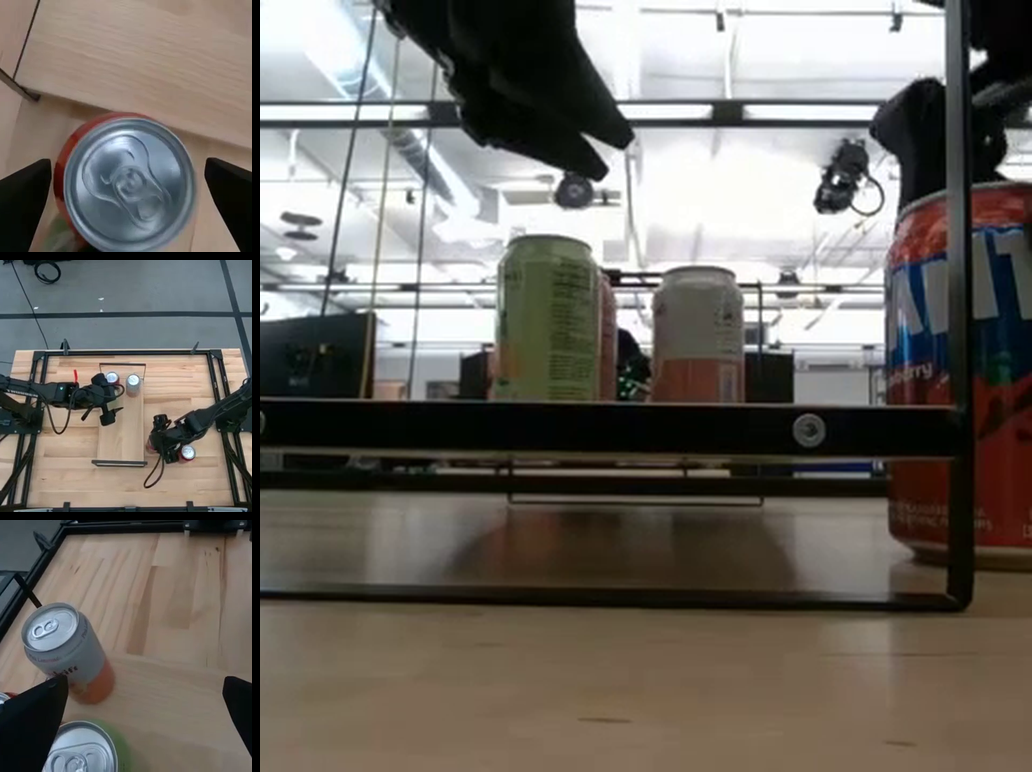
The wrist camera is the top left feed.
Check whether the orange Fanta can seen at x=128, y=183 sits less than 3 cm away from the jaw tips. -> yes
